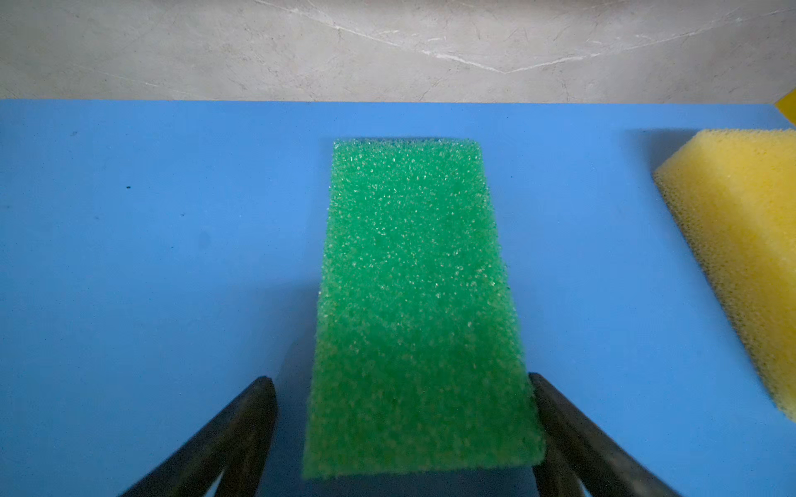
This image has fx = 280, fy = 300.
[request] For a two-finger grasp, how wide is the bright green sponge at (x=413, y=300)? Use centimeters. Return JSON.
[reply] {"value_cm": 6.6}
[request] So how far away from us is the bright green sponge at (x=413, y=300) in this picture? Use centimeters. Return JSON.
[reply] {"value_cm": 9.3}
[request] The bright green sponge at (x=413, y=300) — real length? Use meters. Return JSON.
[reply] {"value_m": 0.114}
